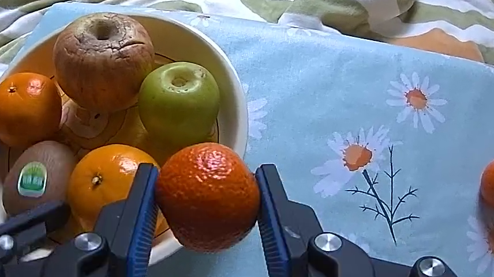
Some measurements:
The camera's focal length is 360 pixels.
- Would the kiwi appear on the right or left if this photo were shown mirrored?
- Right.
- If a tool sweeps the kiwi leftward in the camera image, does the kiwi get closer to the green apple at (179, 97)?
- No.
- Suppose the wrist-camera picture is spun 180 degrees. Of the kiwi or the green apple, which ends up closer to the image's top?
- The kiwi.
